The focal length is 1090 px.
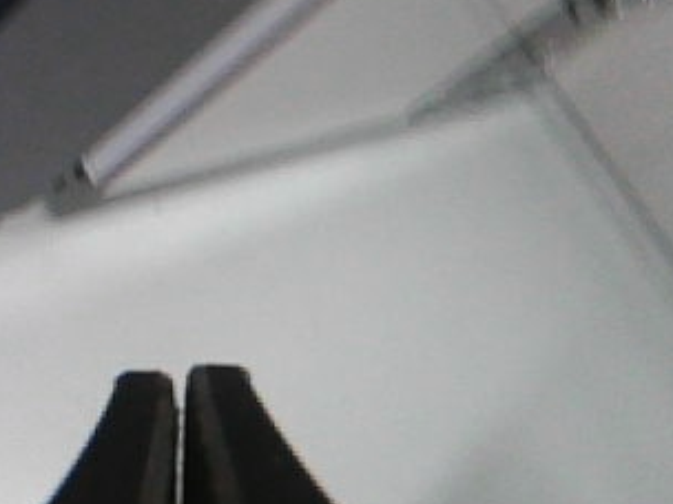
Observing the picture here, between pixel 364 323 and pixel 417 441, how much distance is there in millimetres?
266

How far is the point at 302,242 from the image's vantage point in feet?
7.644

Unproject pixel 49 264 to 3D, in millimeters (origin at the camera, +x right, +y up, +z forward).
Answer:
(-441, -21, 1642)

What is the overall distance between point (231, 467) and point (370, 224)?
2.534 m

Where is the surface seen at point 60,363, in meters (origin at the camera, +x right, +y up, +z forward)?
(-0.398, -0.164, 1.550)

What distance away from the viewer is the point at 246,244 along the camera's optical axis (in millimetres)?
2138

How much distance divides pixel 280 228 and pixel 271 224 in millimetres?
26

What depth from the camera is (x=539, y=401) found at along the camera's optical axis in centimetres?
273.9

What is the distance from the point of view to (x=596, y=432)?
290.5 cm

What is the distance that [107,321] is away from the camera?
1680 millimetres

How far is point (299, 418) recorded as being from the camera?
1.996 m

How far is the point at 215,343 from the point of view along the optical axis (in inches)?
74.82

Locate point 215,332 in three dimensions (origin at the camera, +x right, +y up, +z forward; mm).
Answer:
(-212, -143, 1909)

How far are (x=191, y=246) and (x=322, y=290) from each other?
0.394 metres

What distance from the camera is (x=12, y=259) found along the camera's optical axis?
158.3 centimetres

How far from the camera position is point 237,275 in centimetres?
206.4

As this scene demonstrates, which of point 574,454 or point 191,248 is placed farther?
point 574,454

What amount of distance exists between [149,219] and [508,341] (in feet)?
3.938

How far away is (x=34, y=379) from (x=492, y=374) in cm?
138.2
